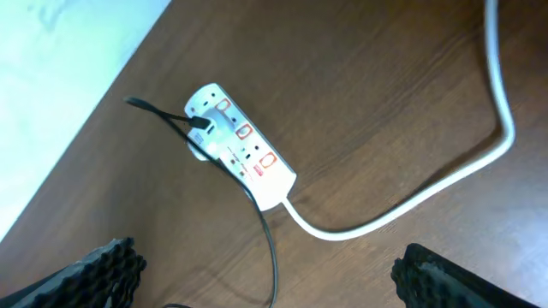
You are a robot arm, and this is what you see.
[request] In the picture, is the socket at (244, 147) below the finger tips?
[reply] No.
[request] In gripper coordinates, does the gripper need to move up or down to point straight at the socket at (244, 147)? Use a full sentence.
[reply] For pointing at the socket at (244, 147), the required vertical shift in the gripper's frame is down.
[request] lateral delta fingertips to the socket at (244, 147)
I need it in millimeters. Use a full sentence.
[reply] The left/right displacement of the socket at (244, 147) relative to the tool tip is 39 mm left.
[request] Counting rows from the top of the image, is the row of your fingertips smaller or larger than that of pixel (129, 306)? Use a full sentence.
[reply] The row number is smaller for the fingertips.
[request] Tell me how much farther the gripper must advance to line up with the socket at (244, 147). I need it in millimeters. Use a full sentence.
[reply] The forward distance from the fingertips along the gripper's axis to the socket at (244, 147) is 282 mm.
